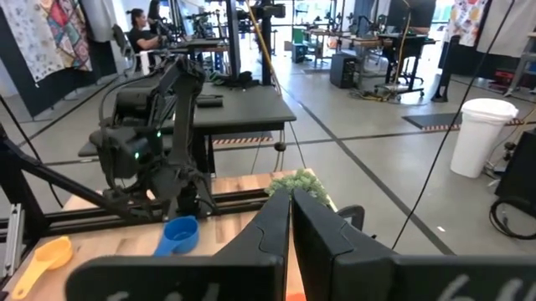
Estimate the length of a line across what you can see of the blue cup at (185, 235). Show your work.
Real span ≈ 8.5 cm
Edge pixels: (162, 235), (198, 235)
Span in pixels = 198 − 162 = 36 px
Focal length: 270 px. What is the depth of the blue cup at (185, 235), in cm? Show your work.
Distance from the camera = focal length × real span / span in pixels = 270 × 8.5 / 36 = 63.8 cm
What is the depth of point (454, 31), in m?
4.730
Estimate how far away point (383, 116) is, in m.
3.849
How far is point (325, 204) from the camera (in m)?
0.649
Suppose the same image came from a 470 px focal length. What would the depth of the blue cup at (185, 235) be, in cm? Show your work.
Distance from the camera = focal length × real span / span in pixels = 470 × 8.5 / 36 = 111.0 cm
